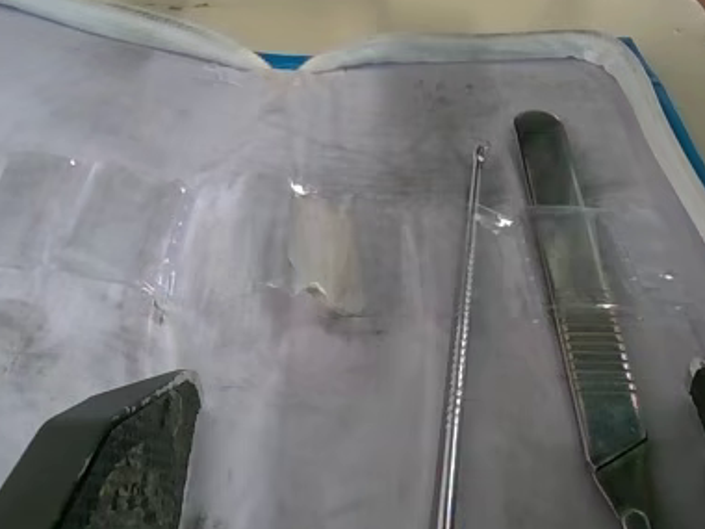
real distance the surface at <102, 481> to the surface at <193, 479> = 2.6 centimeters
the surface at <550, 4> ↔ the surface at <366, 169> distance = 11.3 centimeters
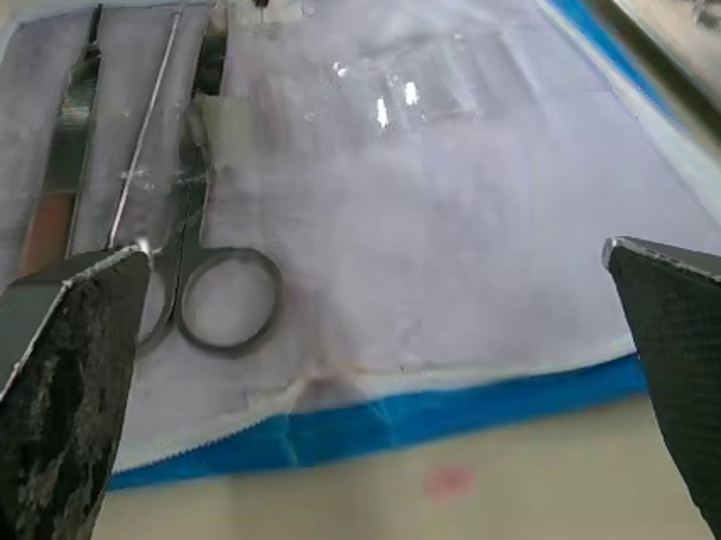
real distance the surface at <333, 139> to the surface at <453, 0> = 6.0 centimeters
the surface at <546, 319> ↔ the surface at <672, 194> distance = 4.1 centimeters
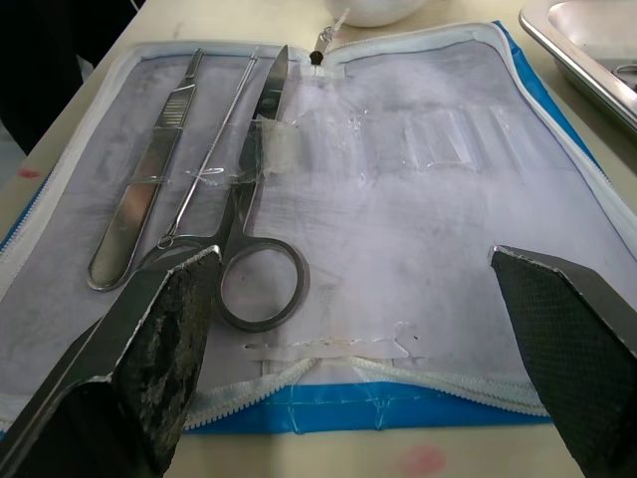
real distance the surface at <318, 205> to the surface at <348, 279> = 2.7 centimeters
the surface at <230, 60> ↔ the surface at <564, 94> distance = 13.9 centimeters
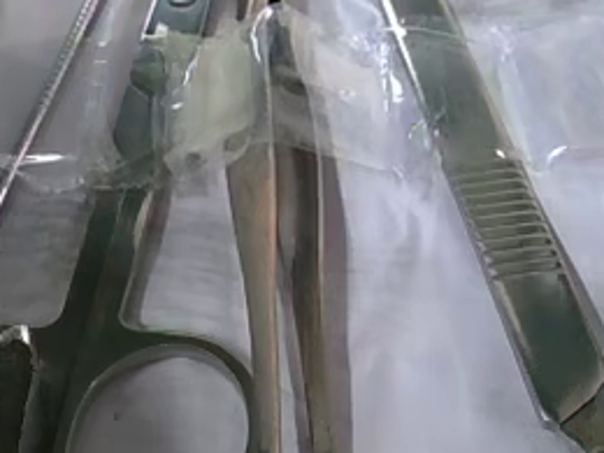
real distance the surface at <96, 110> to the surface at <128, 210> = 2.1 centimeters
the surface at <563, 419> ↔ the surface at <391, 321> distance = 2.1 centimeters
